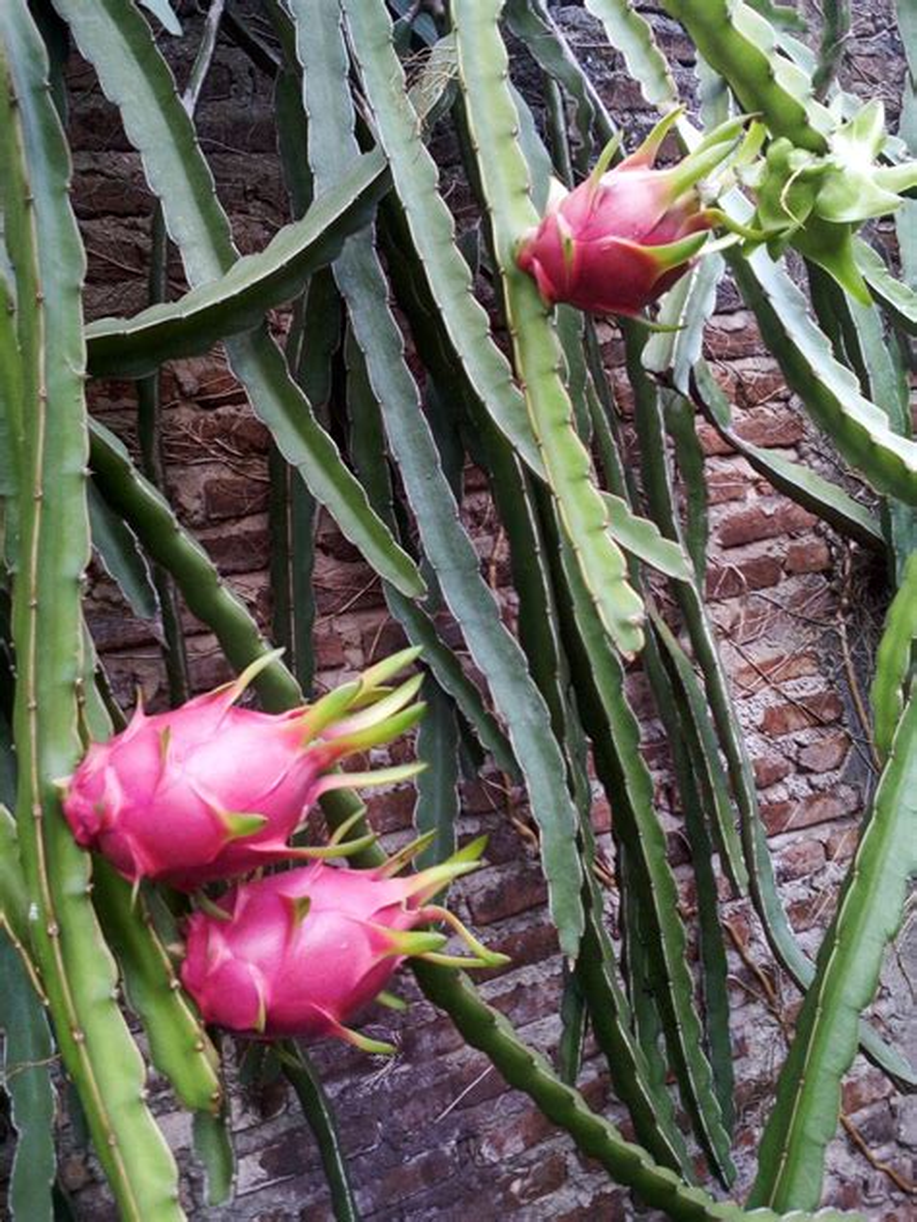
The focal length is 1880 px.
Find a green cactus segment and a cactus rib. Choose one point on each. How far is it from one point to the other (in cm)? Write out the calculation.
Green cactus segment: at (563, 716), depth ≈ 119.6 cm
Cactus rib: at (240, 283), depth ≈ 102.8 cm
Gap in the image plane ≈ 30.8 cm
Depth gap = 119.6 - 102.8 = 16.8 cm
Total distance = √(gap in the image plane² + depth gap²) = √(30.8² + 16.8²) = 35.1 cm
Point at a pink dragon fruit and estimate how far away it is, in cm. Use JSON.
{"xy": [231, 778], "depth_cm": 80.6}
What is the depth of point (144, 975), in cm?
83.6
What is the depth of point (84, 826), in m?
0.812
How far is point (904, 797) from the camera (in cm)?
109.3
